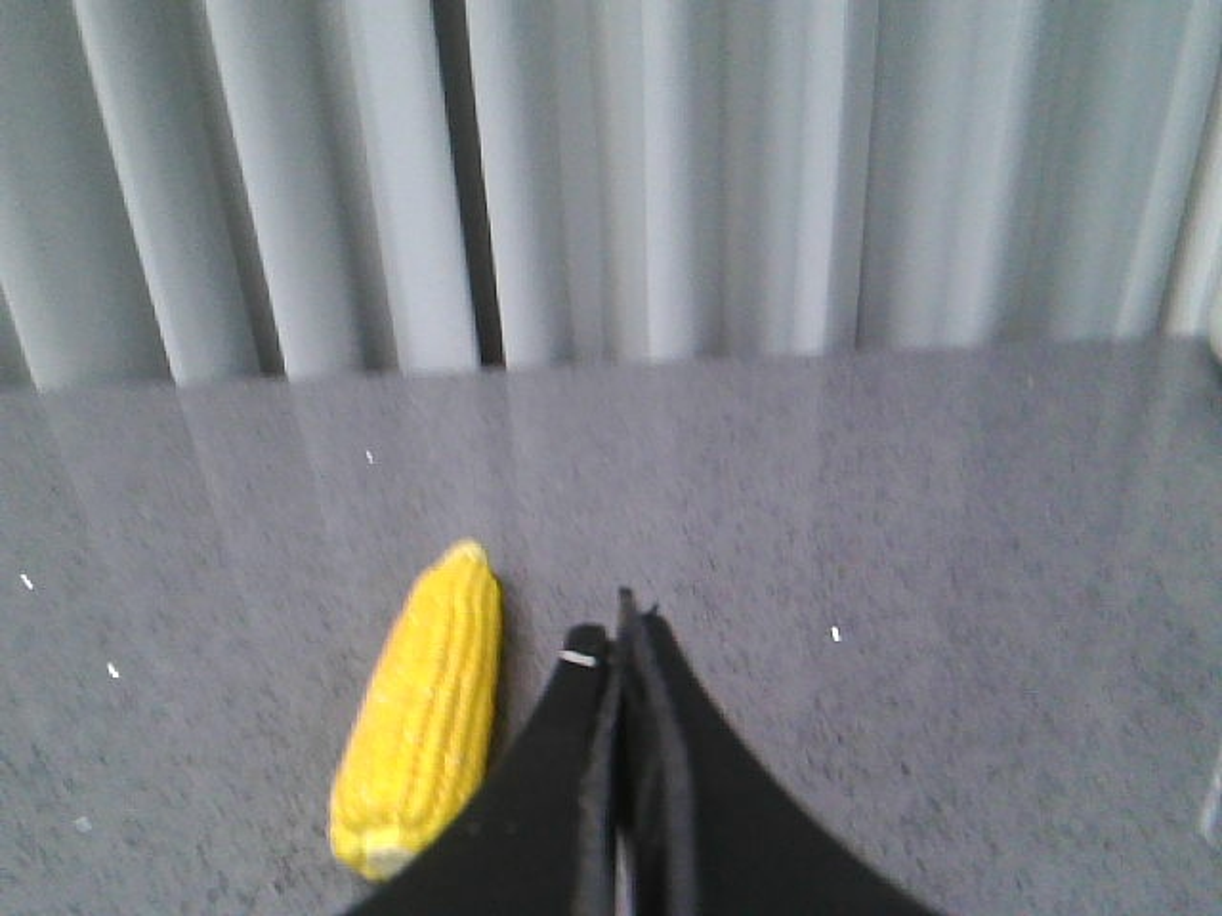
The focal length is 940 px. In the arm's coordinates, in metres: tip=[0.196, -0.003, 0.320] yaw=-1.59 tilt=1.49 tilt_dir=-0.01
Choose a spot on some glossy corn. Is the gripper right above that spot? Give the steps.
Glossy corn: pixel (413, 762)
Going straight down, the gripper lands: below the picture
Gap right in the picture: about -0.087 m
Gap up in the picture: about 0.156 m
Picture right, in the arm's axes = (cos(yaw), sin(yaw)) = (cos(-1.59), sin(-1.59)) = (-0.019, -1.000)
Picture up, in the arm's axes = (-sin(yaw), cos(yaw)) = (1.000, -0.019)
Move = gap right * picture right + gap up * picture up = -0.087 * (-0.019, -1.000) + 0.156 * (1.000, -0.019) = (0.158, 0.084) m
New position = tip + move = (0.196, -0.003) + (0.158, 0.084) = (0.354, 0.081) m
Distance to move = sqrt(0.158^2 + 0.084^2) = 0.179 m
Lined up (within 0.02 m)? 0.179 >= 0.02, so no
